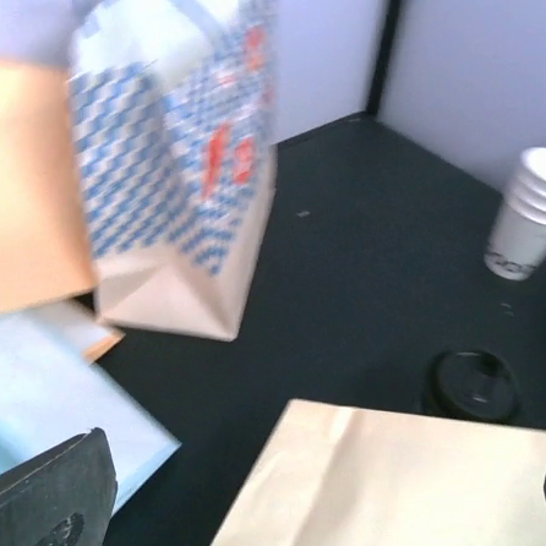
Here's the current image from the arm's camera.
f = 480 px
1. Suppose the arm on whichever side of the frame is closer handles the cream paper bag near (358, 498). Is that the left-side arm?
No.
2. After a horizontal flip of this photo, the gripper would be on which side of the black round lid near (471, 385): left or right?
Right.
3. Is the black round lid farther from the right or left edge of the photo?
Left.
